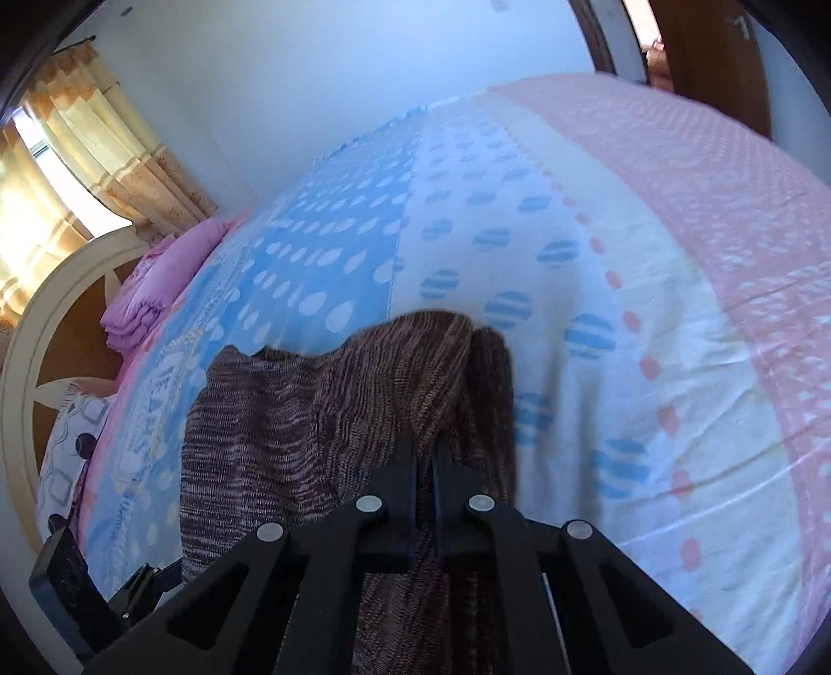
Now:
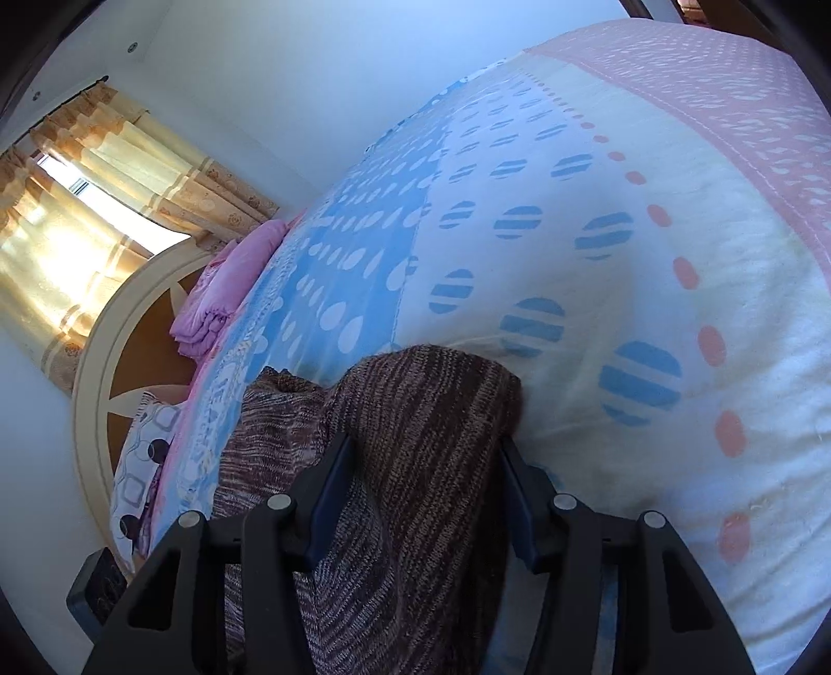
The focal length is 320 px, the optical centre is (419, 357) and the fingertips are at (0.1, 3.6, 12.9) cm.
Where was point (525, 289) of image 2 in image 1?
[501, 286]
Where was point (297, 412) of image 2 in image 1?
[291, 376]
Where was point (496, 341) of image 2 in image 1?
[482, 318]
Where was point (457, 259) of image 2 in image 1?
[442, 262]
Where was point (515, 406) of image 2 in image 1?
[504, 353]
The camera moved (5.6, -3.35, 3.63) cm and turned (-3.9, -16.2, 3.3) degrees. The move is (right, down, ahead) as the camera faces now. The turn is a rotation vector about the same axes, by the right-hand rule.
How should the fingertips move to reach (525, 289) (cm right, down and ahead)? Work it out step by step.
Match in image 1: (501, 286)
Lens distortion: small
Without the rotation = (501, 286) rotated by (3.9, 16.2, -3.3) degrees = (605, 244)
Disparity in x = 605 - 525 = 80 px
Pixels from centre = 605 - 419 = 186 px
Depth = (focal length · move right - pixels from centre · move ahead) / disparity = (320 · 5.6 - 186 · 3.63) / 80 = (1792 - 675.18) / 80 = 1116.82 / 80 = 14.0 cm
Right of the camera ≈ 4.9 cm
Down from the camera ≈ -3.1 cm
From the fingertips = (right, down, depth) - fingertips = (4.9, -3.1, 14.0) - (0.1, 3.6, 12.9) = (4.8, -6.7, 1.1) cm
If I closed now, would that point be between the fingertips? no
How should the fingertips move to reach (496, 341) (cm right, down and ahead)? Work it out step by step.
Match in image 1: (482, 318)
Lens distortion: small
Without the rotation = (482, 318) rotated by (3.9, 16.2, -3.3) degrees = (582, 283)
Disparity in x = 582 - 496 = 86 px
Pixels from centre = 582 - 419 = 163 px
Depth = (focal length · move right - pixels from centre · move ahead) / disparity = (320 · 5.6 - 163 · 3.63) / 86 = (1792 - 591.69) / 86 = 1200.31 / 86 = 14.0 cm
Right of the camera = (x - centre x) · depth / focal length = (496 - 419) · 14.0 / 320 = 3.4 cm
Down from the camera = (y - centre y) · depth / focal length = (341 - 357) · 14.0 / 320 = -0.7 cm
From the fingertips = (right, down, depth) - fingertips = (3.4, -0.7, 14.0) - (0.1, 3.6, 12.9) = (3.3, -4.3, 1.1) cm
If I closed now, would that point be between the fingertips? no
